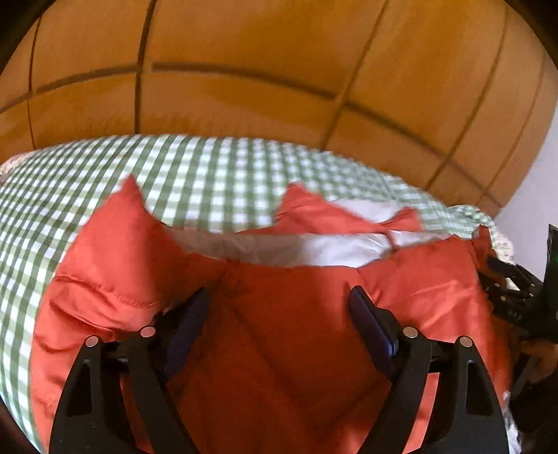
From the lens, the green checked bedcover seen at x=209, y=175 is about 285 millimeters away.
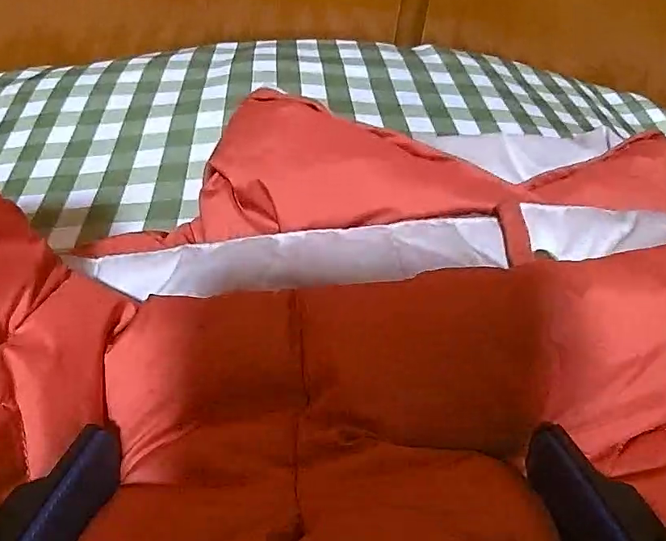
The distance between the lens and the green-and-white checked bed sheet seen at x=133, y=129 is 253 millimeters.
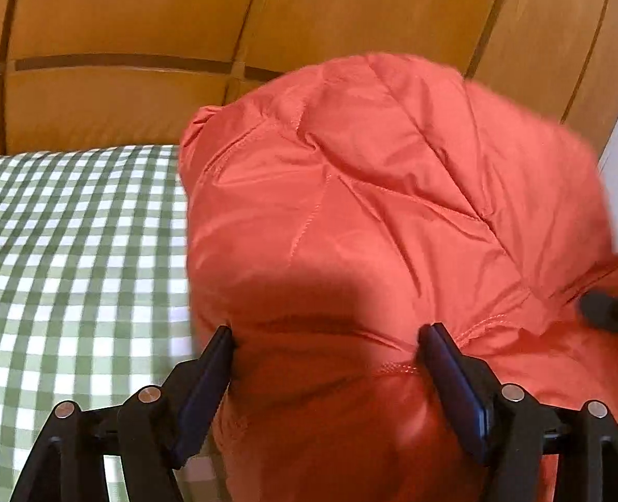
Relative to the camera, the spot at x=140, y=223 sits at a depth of 305 millimeters.
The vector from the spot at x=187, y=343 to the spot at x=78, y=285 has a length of 118 millimeters.
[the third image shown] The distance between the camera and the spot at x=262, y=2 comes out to 307 millimeters.
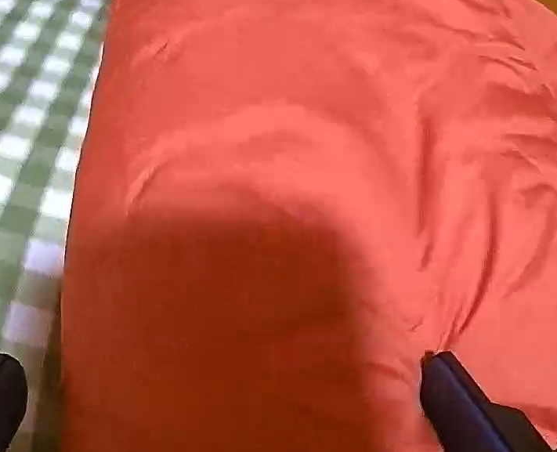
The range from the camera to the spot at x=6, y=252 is 161 millimeters.
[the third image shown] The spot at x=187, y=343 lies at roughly 225 millimeters from the camera.
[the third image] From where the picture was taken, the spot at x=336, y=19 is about 343 millimeters away.
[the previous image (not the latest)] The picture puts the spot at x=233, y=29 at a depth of 322 millimeters.
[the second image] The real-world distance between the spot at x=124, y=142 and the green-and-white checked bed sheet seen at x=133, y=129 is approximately 14 millimeters.
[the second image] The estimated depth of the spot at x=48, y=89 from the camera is 278 millimeters.
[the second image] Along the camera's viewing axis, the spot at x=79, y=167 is 230 millimeters out.
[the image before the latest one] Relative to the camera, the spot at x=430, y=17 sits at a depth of 357 millimeters.
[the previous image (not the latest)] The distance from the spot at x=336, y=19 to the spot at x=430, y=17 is 151 millimeters.
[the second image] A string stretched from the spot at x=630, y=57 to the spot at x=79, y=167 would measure 429 millimeters.
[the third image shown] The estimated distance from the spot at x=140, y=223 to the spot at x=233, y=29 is 262 millimeters.
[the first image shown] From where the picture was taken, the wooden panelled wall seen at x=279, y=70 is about 278 millimeters away.
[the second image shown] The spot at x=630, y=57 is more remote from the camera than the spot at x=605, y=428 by 242 millimeters.
